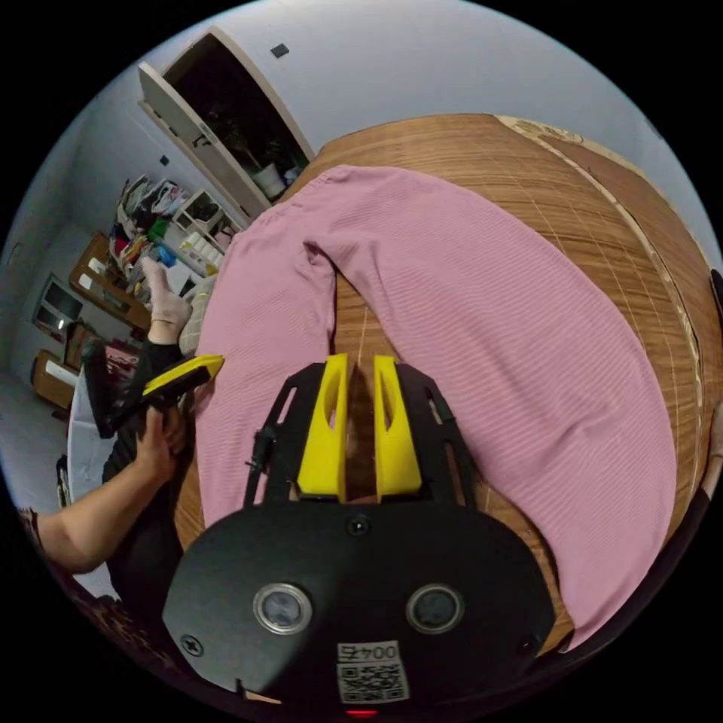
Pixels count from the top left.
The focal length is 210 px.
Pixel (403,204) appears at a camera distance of 10.7 in.
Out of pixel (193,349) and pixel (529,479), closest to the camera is pixel (529,479).
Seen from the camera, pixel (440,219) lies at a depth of 9.3 in.
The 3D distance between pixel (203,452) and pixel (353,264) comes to 12.9 in.
